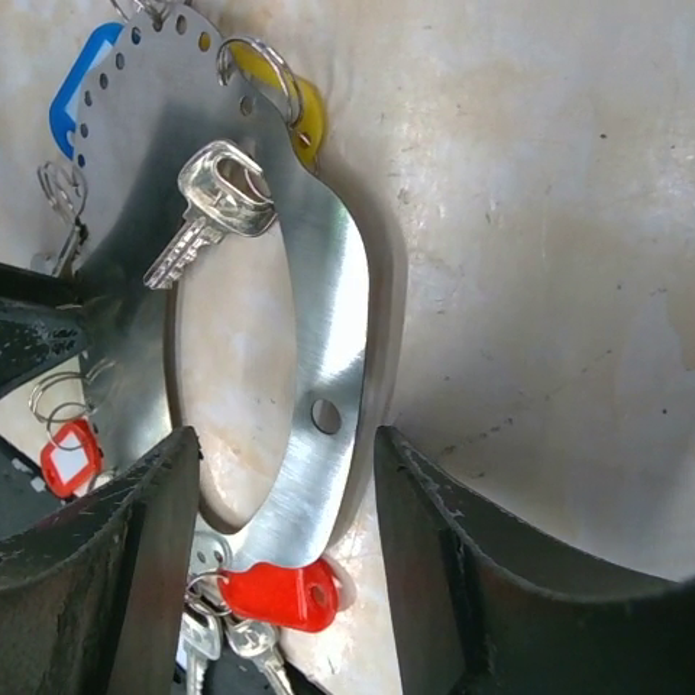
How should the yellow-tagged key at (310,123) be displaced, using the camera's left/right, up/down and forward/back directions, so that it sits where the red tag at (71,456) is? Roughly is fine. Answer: left: 93 mm; down: 92 mm; forward: 105 mm
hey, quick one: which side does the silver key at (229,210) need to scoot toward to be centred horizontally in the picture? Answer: right
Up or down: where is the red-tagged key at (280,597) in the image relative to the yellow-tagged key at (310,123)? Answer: down
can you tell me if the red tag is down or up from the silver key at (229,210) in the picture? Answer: down
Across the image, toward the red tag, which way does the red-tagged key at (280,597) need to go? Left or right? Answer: left
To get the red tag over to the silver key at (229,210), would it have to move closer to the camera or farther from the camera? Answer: closer
